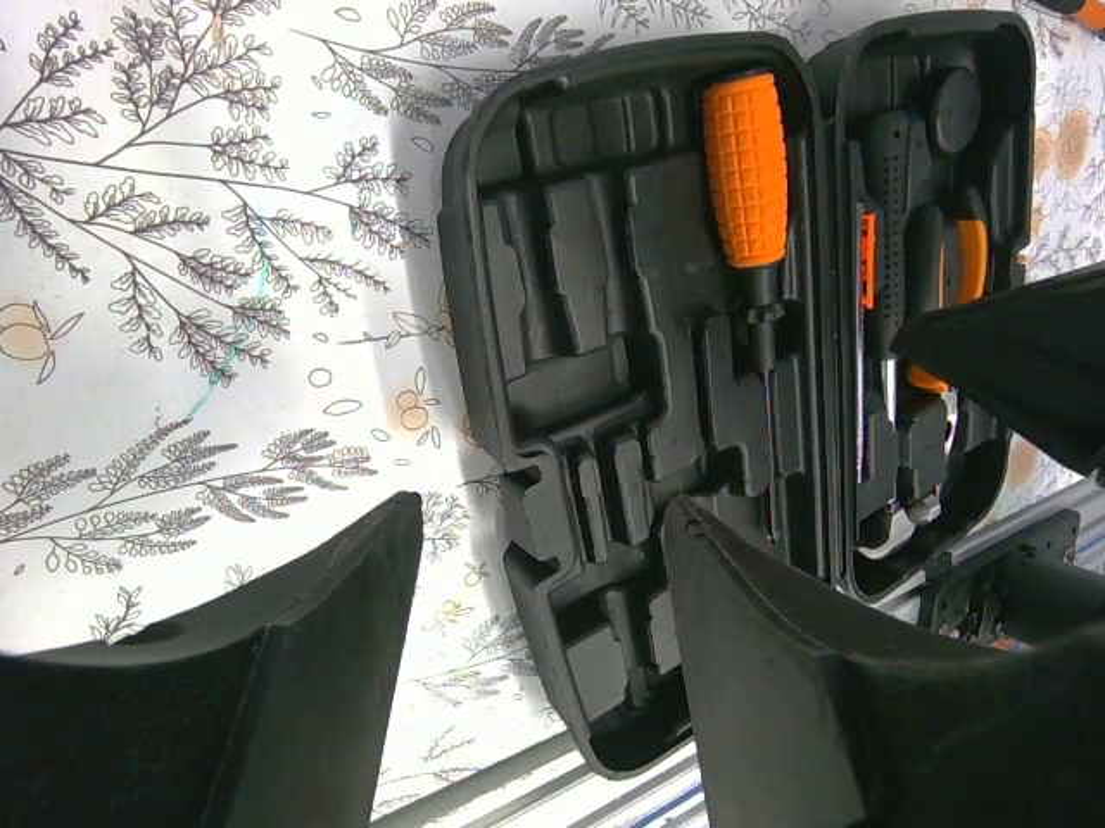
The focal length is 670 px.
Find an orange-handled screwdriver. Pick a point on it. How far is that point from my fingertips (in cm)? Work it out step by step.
Where the fingertips would meet: at (539, 507), depth ≈ 14.9 cm
Orange-handled screwdriver: at (746, 142), depth ≈ 22.0 cm
Forward = object depth − fingertip depth = 22.0 − 14.9 = 7.1 cm
Right of the fingertips ≈ 6.6 cm
Down from the fingertips ≈ -11.1 cm
Total distance = √(forward² + right² + down²) = √(7.1² + 6.6² + (-11.1)²) = 14.7 cm
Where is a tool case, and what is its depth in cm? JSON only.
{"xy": [615, 388], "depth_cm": 24.0}
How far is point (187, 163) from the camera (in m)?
0.17
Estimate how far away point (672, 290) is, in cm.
23.5
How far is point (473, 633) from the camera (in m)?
0.24
